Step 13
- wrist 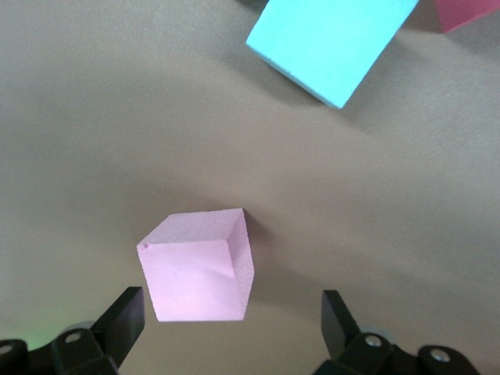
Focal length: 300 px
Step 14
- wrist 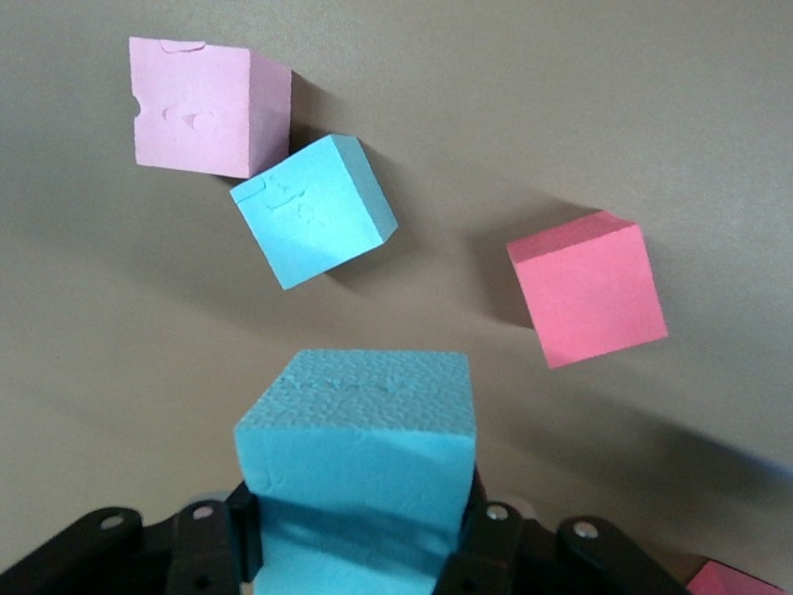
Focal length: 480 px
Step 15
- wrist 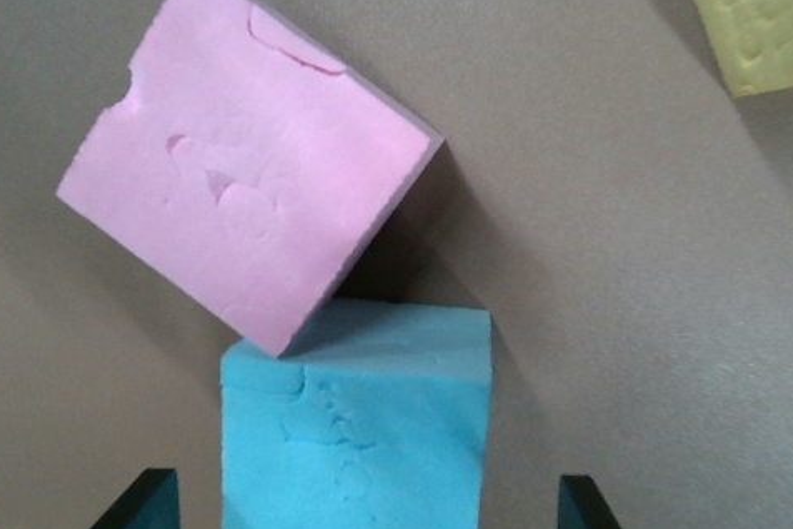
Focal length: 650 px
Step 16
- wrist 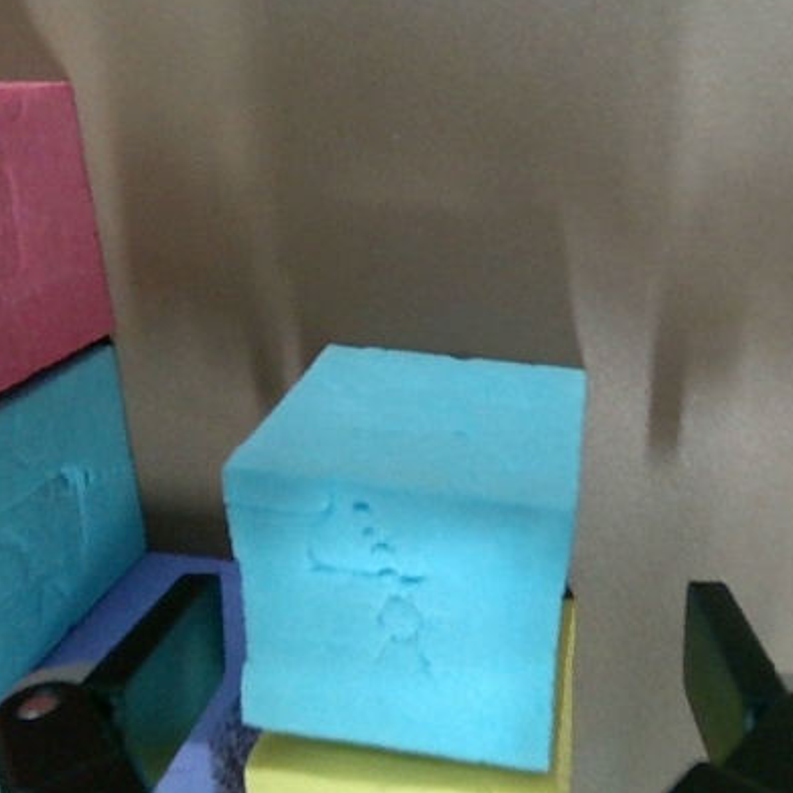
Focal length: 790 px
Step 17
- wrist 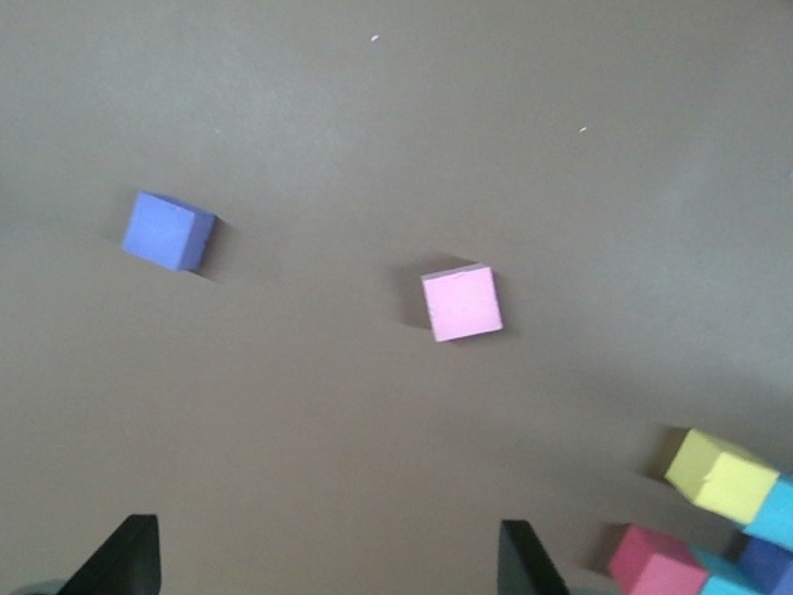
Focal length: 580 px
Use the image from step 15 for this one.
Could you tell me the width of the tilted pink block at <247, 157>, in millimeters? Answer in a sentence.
I'd estimate 61mm.
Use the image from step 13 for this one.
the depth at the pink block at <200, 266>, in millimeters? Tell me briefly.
Roughly 196mm.
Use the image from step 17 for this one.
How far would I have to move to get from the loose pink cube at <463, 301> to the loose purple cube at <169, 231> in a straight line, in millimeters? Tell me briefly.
roughly 291mm
